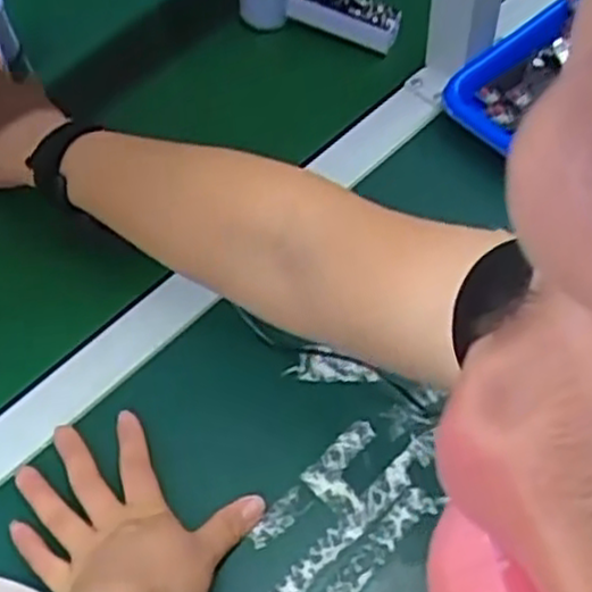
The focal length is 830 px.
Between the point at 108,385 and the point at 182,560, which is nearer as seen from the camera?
the point at 182,560

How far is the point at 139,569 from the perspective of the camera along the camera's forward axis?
1.478 feet

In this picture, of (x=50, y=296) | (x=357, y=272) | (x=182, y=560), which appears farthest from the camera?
(x=50, y=296)

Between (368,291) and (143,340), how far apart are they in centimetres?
22.8

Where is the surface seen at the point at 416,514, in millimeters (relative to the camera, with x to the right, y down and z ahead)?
(76, 137, 523)

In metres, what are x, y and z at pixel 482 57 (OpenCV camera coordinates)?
(0.148, -0.190, 0.665)

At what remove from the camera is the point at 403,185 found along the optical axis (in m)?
0.667

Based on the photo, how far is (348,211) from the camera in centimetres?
42.3

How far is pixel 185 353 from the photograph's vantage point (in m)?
0.586

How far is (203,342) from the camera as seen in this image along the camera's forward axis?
59.0 cm

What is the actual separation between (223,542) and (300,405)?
0.106 metres

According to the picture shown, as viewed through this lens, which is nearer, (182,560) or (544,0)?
(182,560)

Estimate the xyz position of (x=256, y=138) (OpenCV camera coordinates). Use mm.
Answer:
(-35, -140, 732)

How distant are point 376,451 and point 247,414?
0.089 meters

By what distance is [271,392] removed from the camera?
56.4 cm

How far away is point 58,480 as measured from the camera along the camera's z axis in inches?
20.77

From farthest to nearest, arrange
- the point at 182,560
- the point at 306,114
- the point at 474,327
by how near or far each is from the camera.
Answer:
the point at 306,114 > the point at 182,560 > the point at 474,327

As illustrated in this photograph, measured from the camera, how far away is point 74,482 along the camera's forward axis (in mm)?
524

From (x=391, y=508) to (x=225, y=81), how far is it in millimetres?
393

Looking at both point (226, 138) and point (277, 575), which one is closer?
point (277, 575)

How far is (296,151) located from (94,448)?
0.333 meters

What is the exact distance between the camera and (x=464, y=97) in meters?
0.661

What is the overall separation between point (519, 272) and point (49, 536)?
328mm
